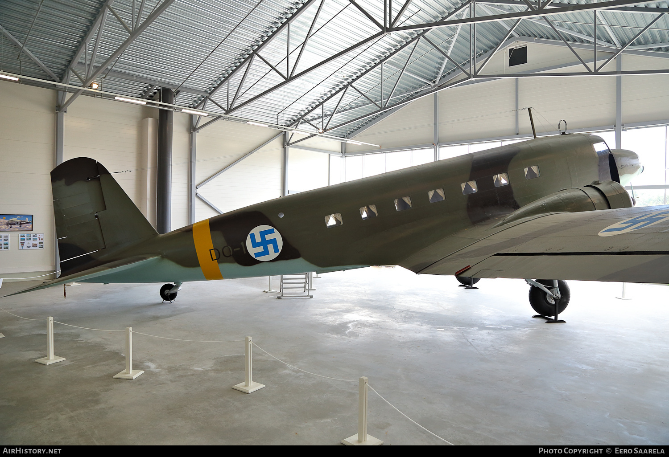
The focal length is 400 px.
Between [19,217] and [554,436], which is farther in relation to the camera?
[19,217]

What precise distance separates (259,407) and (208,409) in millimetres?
687

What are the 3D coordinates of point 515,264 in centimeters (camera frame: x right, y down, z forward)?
(244, 48, 536)

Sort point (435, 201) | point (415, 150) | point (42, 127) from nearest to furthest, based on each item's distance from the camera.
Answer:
point (435, 201), point (42, 127), point (415, 150)

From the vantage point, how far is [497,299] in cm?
1338

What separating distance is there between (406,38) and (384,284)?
13.8 metres

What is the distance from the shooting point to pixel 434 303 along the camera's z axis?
41.9 feet

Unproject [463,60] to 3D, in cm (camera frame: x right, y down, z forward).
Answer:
(796, -1038, 2456)

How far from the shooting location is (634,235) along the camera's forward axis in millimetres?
4785

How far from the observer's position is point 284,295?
46.9 ft

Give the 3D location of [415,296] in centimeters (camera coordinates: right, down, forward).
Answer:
(287, 243, 1409)

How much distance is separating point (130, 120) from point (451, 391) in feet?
70.5

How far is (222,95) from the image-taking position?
74.3 ft

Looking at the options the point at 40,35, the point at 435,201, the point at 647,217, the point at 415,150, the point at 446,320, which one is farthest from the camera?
the point at 415,150

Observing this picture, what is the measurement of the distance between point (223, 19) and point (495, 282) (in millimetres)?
16199

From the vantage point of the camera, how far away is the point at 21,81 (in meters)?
17.9

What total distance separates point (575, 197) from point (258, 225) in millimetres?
6846

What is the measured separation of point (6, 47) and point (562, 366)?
71.9 feet

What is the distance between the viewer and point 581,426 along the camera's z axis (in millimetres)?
4918

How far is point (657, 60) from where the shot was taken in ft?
61.5

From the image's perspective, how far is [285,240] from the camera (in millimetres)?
8797

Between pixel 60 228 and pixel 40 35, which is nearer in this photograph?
pixel 60 228

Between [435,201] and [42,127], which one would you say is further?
[42,127]
